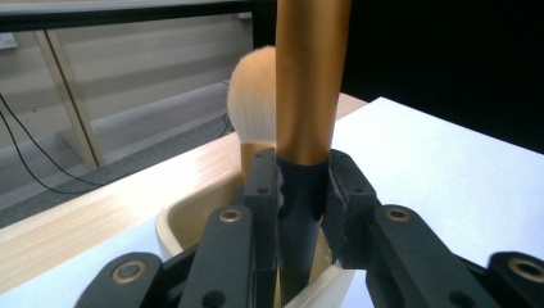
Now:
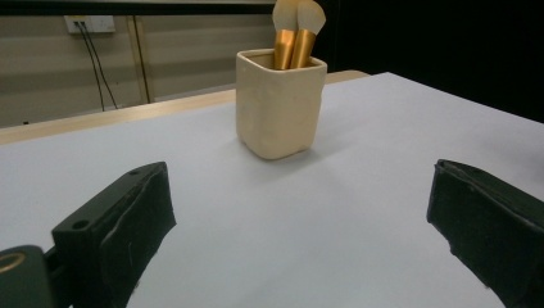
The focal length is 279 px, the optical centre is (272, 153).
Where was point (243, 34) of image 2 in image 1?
[191, 35]
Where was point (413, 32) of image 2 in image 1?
[388, 29]
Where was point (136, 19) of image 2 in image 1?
[48, 30]
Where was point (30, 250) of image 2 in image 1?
on the gripper
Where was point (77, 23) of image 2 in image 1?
out of view
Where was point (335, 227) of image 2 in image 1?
out of view
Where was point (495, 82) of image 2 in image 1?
[485, 87]
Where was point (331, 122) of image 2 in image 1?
hidden
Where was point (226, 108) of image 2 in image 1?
hidden
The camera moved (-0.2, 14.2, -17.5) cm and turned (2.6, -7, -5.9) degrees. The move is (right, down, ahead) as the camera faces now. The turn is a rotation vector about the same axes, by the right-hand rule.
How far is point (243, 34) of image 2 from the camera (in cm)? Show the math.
Same point in image 1: (191, 35)
Lens distortion: small
Corrected for the turn = (191, 35) rotated by (-2.6, 7, 5.9) degrees = (239, 47)
Disparity in y = 47 - 34 = 13 px
Pixels from centre = 47 - 153 = -106 px
Depth = (focal length * move down - pixels from centre * move ahead) / disparity = (279 * 14.2 - (-106) * (-17.5)) / 13 = (3961.8 - 1855) / 13 = 2106.8 / 13 = 162.1 cm
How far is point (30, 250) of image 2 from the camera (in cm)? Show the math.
Same point in image 1: it moves with the camera, so can't triangulate
Depth by eye: about 5.7 cm
